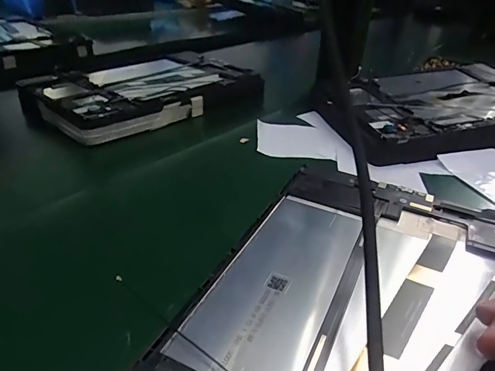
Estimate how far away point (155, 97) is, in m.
0.448
